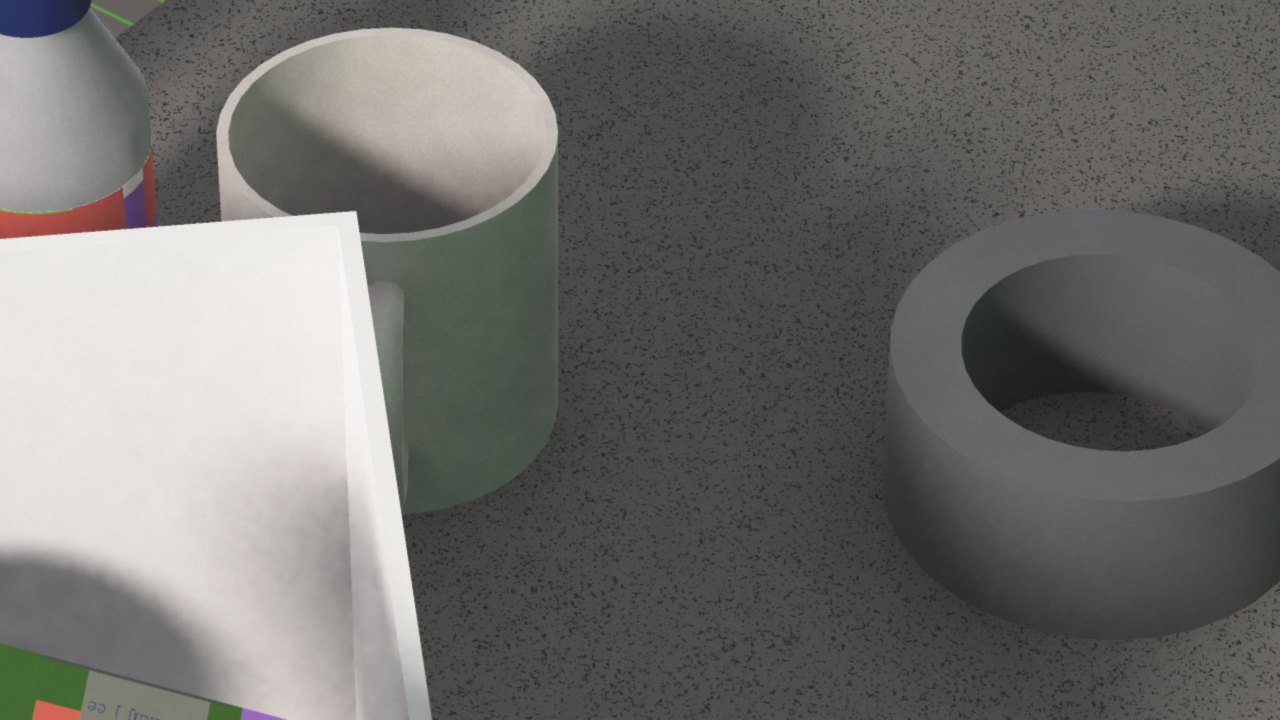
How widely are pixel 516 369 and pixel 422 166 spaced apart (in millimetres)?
73

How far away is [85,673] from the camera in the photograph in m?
0.922

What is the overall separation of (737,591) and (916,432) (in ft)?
0.205

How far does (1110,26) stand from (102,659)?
0.408 m

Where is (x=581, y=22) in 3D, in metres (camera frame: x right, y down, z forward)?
(-0.017, -0.098, 1.445)

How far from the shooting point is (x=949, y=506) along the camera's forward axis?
4.104 ft

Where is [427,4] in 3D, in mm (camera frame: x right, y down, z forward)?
(-62, -104, 1450)

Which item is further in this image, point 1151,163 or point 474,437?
point 1151,163

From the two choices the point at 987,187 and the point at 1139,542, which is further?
the point at 987,187

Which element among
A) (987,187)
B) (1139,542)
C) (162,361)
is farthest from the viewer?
(987,187)

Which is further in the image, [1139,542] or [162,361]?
[1139,542]

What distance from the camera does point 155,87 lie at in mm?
1420

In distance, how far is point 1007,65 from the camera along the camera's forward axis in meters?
1.432

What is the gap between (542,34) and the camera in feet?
4.726

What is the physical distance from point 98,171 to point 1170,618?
0.291m

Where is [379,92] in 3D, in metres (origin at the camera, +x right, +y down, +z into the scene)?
(-0.068, -0.070, 1.301)

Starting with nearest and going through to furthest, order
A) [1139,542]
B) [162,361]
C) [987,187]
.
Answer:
[162,361]
[1139,542]
[987,187]

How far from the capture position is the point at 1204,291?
1289 millimetres

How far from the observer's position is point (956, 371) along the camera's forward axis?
1260 mm

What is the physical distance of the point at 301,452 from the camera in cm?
114.9

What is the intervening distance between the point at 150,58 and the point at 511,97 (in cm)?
18.2

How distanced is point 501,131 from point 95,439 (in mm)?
197

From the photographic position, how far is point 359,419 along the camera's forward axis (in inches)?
42.66
